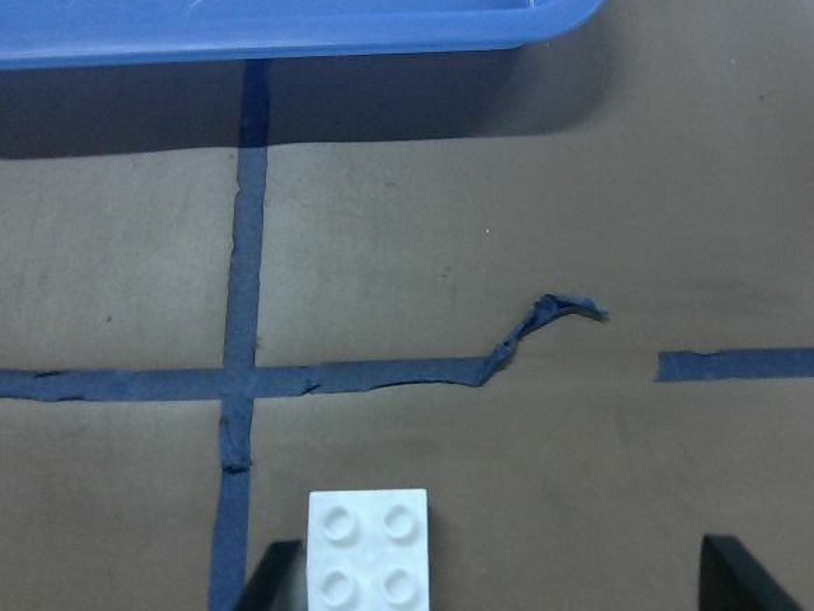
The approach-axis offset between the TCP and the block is 0.6 inches.
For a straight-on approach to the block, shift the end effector 1.3 inches left and 0.3 inches down.
